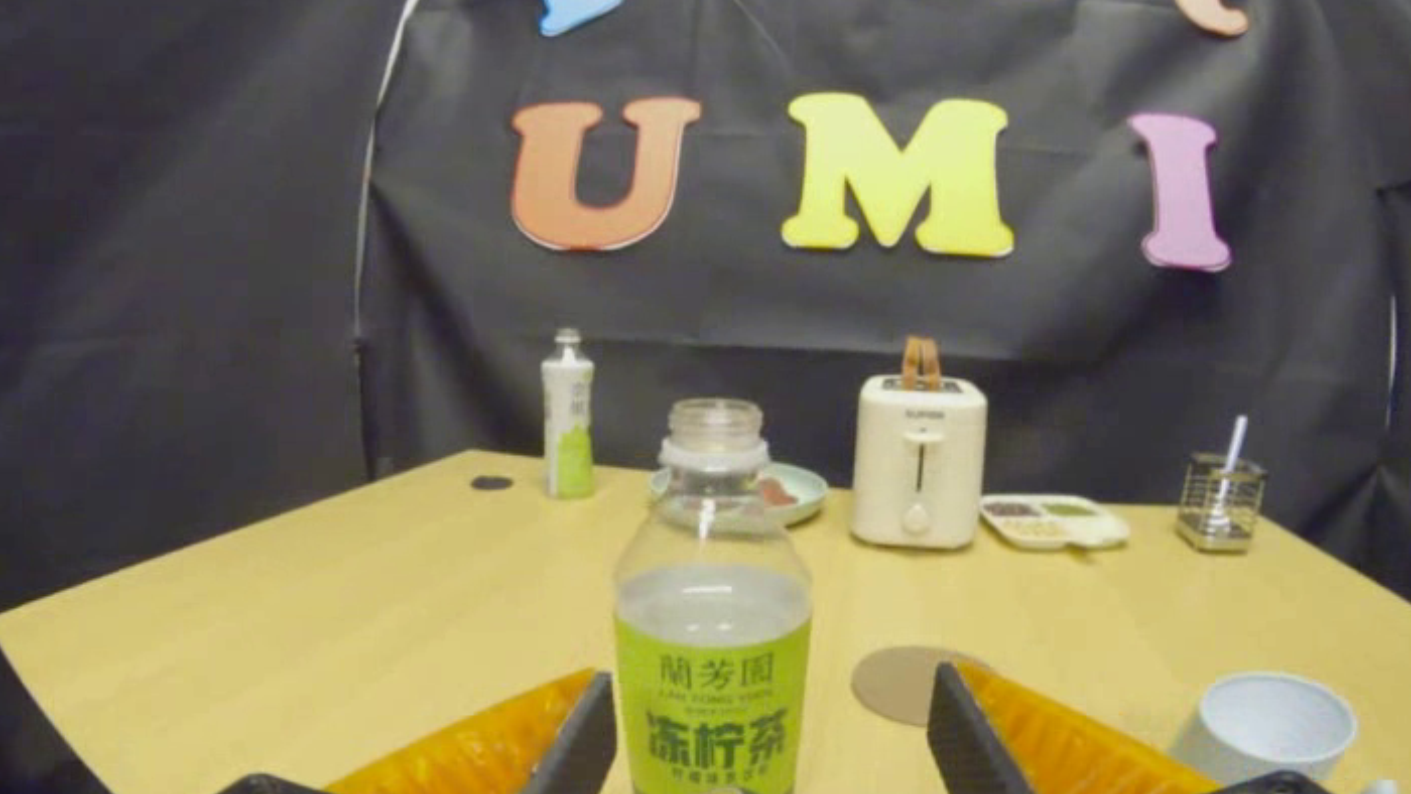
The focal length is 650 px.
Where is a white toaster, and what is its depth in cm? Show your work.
Location: (920, 426)
Opposite edges: (854, 456), (983, 465)
Span in the image = sqrt((983 - 854)^2 + (465 - 456)^2) = 129 px
Real span: about 11.9 cm
Distance = focal length * real span / span in the image = 650 * 11.9 / 129 = 60.0 cm
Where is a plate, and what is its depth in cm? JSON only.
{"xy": [795, 482], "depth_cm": 73.8}
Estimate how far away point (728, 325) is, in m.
0.879
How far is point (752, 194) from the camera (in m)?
0.875
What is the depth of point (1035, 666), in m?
0.347
